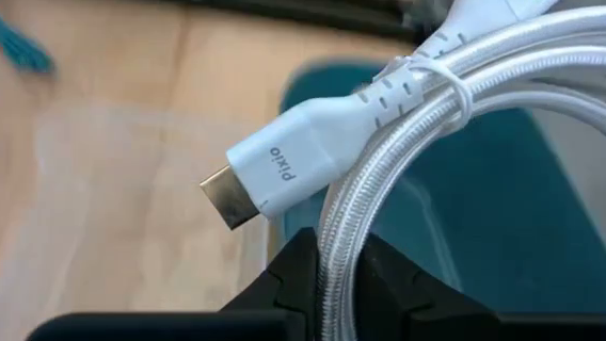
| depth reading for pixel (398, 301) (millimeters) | 61 |
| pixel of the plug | (272, 174) |
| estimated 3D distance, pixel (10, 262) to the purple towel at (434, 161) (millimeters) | Purple towel not found. |
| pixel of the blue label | Not in view. |
